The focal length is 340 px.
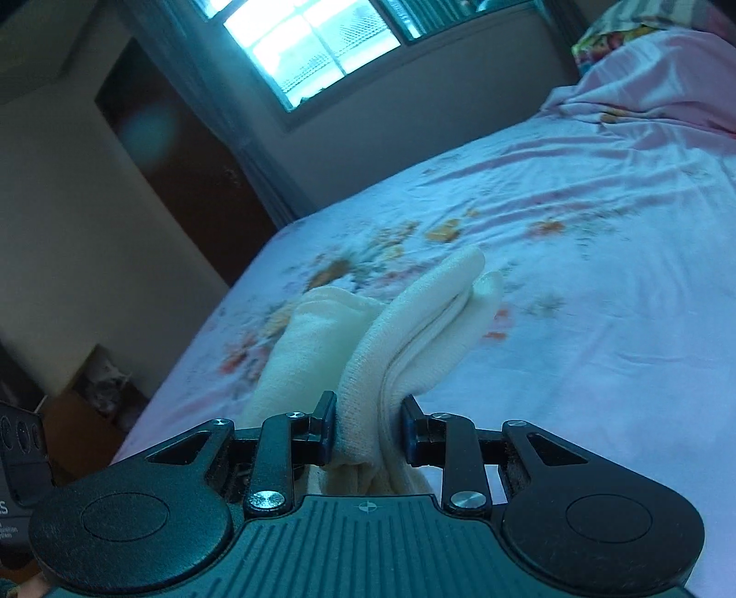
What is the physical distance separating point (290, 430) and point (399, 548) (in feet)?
0.168

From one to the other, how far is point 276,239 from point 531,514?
1384 mm

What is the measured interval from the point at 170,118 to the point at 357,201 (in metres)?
1.799

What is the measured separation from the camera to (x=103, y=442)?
131.7 centimetres

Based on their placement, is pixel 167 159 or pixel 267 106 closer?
pixel 267 106

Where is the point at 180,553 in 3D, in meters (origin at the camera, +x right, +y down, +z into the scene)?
(-0.029, 0.036, 0.038)

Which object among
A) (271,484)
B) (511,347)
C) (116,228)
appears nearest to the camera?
(271,484)

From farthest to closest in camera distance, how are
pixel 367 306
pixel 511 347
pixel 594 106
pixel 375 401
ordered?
pixel 594 106 > pixel 511 347 > pixel 367 306 > pixel 375 401

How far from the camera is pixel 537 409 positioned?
0.817 ft

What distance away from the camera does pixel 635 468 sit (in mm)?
163

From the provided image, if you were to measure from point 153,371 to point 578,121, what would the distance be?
2692 mm

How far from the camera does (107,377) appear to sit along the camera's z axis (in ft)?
5.469

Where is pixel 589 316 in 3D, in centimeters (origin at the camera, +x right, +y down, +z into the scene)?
(21.3, -0.2, 28.0)

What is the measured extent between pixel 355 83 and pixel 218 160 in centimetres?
104.5

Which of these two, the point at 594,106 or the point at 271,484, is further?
the point at 594,106

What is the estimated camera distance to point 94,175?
6.148 feet

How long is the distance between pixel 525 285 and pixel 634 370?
17.4 cm

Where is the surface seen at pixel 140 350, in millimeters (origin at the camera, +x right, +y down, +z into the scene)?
(-1604, 234, 2054)

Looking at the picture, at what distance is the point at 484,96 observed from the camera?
1383 mm

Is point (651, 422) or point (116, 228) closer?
point (651, 422)

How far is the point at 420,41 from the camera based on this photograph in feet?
4.309

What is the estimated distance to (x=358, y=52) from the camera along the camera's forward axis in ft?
4.938

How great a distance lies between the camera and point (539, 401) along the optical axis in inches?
9.95
